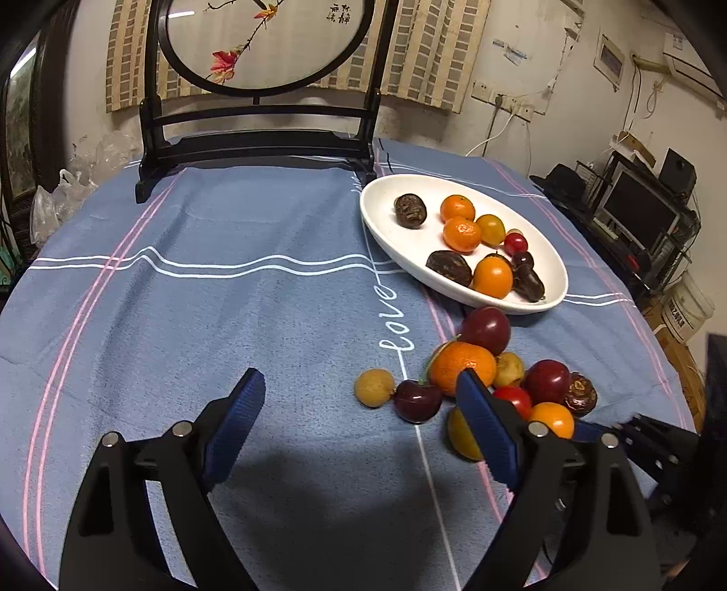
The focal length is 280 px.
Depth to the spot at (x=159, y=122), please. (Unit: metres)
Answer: 0.269
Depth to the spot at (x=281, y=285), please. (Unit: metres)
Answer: 0.215
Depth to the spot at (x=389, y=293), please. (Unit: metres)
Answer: 0.232
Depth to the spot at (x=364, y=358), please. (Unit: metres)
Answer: 0.183
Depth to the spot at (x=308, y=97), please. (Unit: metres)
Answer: 0.824
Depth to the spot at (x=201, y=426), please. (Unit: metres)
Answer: 0.071
